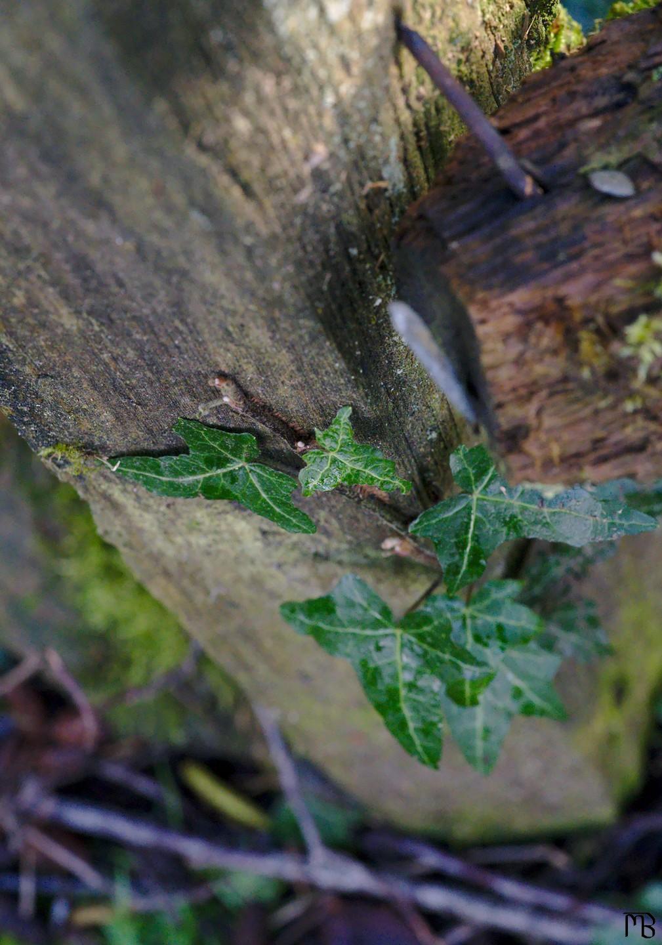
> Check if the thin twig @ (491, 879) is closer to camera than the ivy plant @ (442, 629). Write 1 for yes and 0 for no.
0
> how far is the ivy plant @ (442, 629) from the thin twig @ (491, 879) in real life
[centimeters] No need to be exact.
approx. 16 cm
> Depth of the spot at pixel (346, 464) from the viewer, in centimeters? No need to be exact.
approx. 14 cm
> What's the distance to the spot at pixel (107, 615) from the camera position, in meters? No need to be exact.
approx. 0.28 m
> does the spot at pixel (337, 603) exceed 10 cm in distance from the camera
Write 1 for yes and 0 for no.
1
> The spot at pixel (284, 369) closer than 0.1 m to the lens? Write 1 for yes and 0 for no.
0
